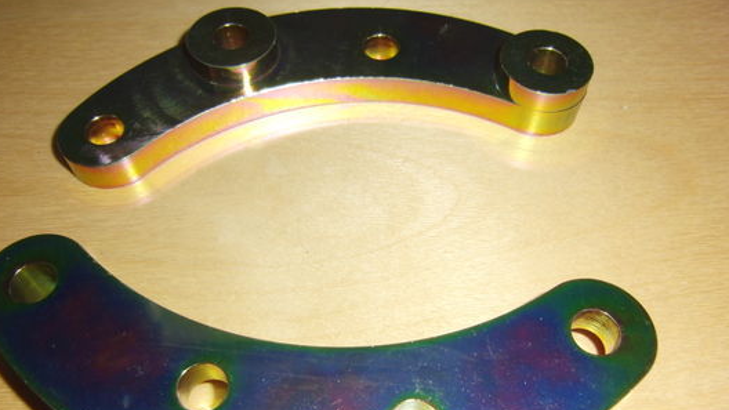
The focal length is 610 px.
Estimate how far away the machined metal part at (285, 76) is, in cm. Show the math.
Endpoints: (57, 125), (592, 59)
Real span ≈ 17.1 cm
Span in pixels = sqrt((592 - 57)^2 + (125 - 59)^2) = 539 px
Distance from the camera = focal length * real span / span in pixels = 610 * 17.1 / 539 = 19.4 cm
